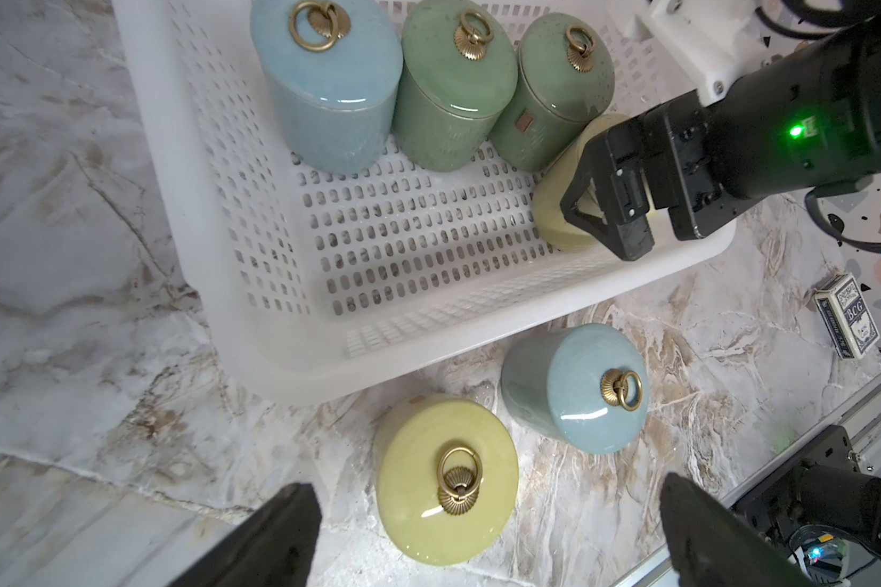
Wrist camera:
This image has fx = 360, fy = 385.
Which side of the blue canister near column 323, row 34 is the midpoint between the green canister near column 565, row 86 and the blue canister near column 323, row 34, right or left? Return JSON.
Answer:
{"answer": "right"}
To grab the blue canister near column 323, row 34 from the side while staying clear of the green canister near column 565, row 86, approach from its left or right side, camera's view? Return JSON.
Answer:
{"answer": "left"}
